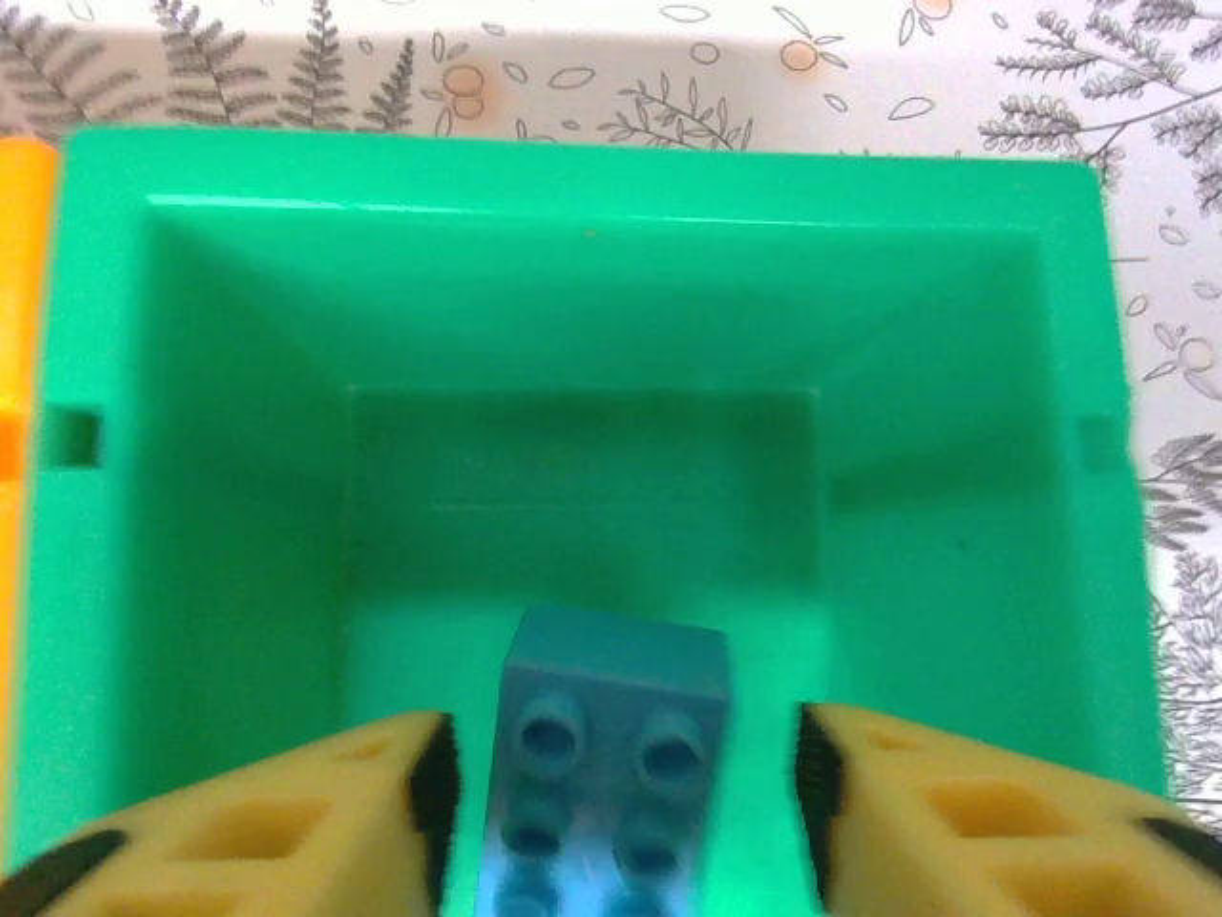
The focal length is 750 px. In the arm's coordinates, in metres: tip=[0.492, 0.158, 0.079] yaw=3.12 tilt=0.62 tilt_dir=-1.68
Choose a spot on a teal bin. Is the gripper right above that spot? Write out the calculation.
Teal bin: at (231, 480)
Going straight down, the gripper lands at: (606, 688)
Error right in the picture ≈ -0.054 m
Error up in the picture ≈ 0.034 m
Picture right, in the arm's axes = (cos(yaw), sin(yaw)) = (cos(3.12), sin(3.12)) = (-1.000, 0.022)
Picture up, in the arm's axes = (-sin(yaw), cos(yaw)) = (-0.022, -1.000)
Move = error right · picture right + error up · picture up = -0.054 · (-1.000, 0.022) + 0.034 · (-0.022, -1.000) = (0.053, -0.035) m
Target = tip + move = (0.492, 0.158) + (0.053, -0.035) = (0.545, 0.123) m
Length of the move = √(0.053² + (-0.035)²) = 0.064 m
Lined up (within 0.02 m)? 0.064 ≥ 0.02, so no
